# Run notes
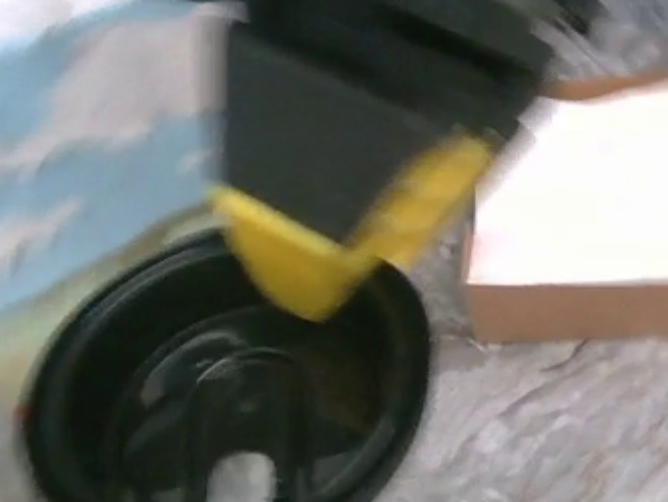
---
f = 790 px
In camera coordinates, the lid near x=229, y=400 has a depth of 8.1 in.
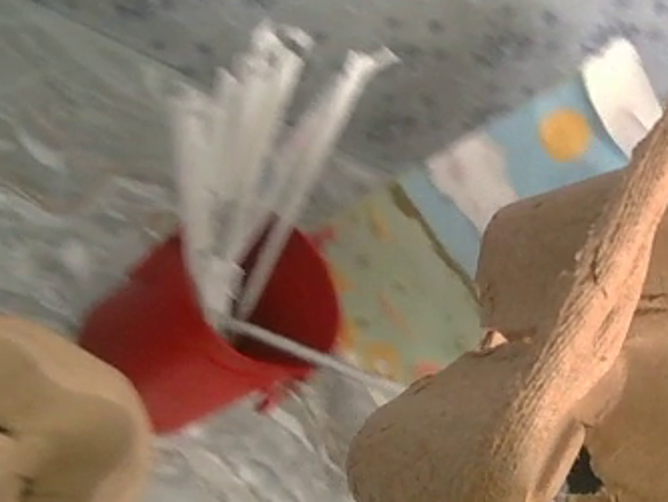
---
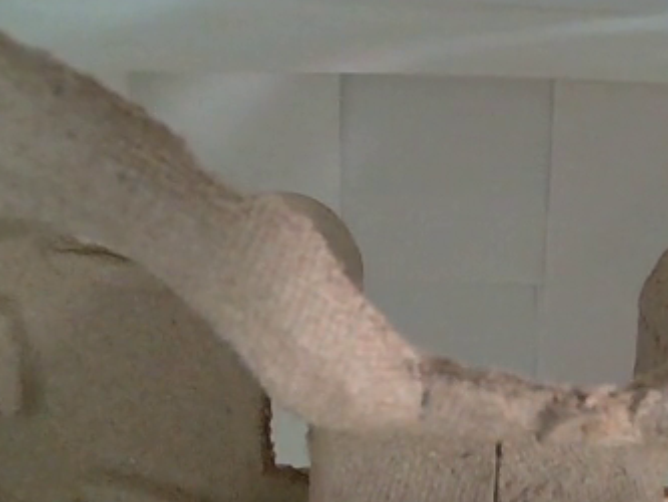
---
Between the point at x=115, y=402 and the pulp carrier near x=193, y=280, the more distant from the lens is the point at x=115, y=402.
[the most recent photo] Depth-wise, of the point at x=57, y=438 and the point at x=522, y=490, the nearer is the point at x=522, y=490.
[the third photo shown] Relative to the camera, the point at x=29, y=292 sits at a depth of 3.6 in.
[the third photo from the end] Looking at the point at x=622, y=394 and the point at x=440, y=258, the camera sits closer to the point at x=622, y=394.
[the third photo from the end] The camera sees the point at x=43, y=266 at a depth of 17.8 in.
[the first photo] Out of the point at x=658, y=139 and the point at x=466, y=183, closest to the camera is the point at x=466, y=183.
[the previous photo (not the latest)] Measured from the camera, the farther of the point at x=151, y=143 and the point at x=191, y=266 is the point at x=151, y=143.
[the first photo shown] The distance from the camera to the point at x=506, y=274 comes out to 18.8 in.
